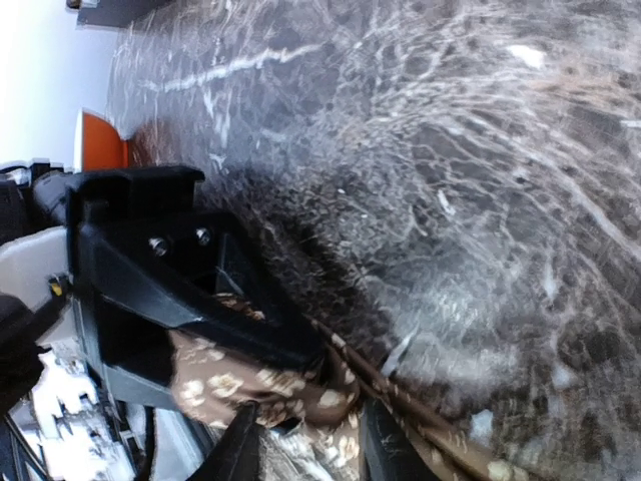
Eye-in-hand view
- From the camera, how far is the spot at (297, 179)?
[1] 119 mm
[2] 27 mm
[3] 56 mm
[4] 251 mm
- [1]
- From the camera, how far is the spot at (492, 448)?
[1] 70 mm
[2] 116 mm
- [1]
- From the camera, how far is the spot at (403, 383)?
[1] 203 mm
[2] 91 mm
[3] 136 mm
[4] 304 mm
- [2]
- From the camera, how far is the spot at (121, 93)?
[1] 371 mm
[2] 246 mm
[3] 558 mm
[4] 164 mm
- [1]
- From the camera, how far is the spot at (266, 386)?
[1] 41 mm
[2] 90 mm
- [2]
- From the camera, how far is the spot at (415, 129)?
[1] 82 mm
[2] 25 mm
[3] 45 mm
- [1]
